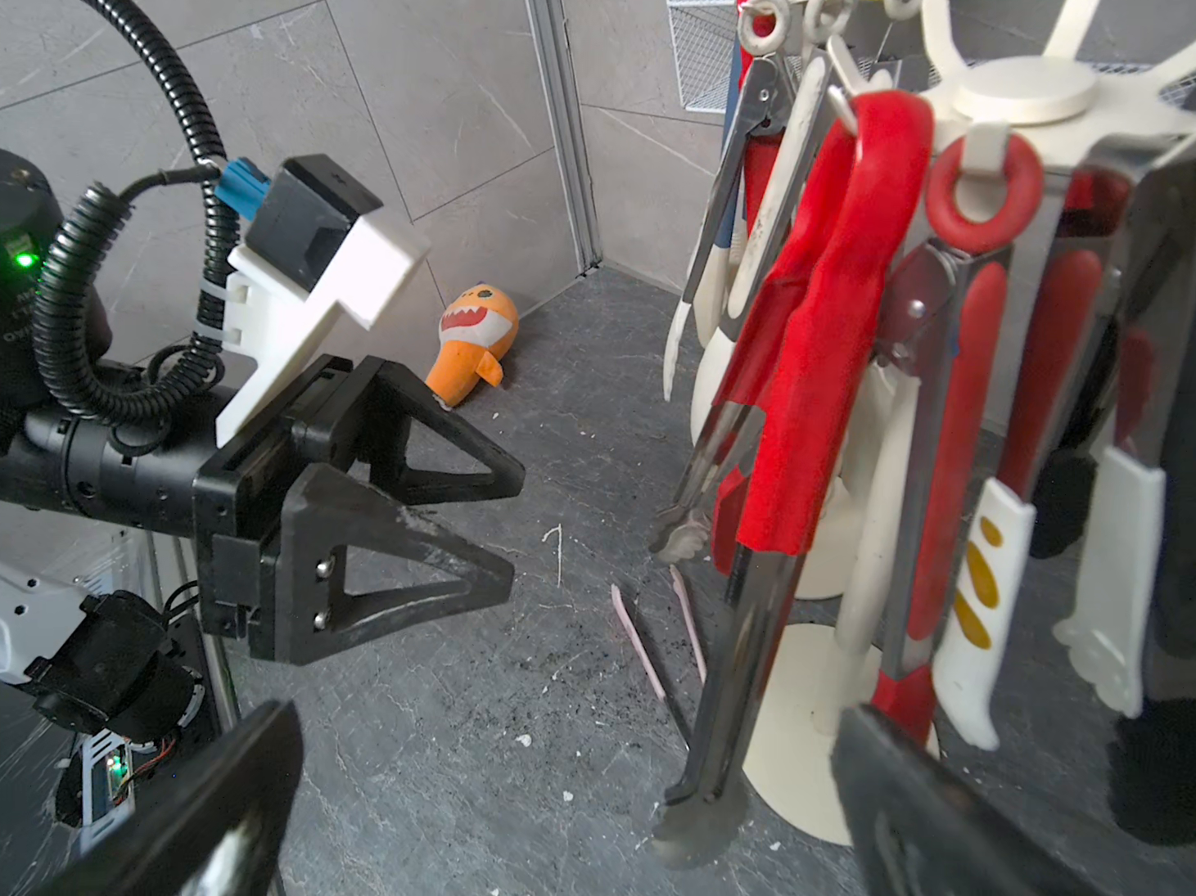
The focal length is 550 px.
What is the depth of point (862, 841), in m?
0.087
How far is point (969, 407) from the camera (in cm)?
14.1
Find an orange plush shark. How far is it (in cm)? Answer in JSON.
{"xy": [480, 321], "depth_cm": 73.9}
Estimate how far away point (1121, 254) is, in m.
0.120
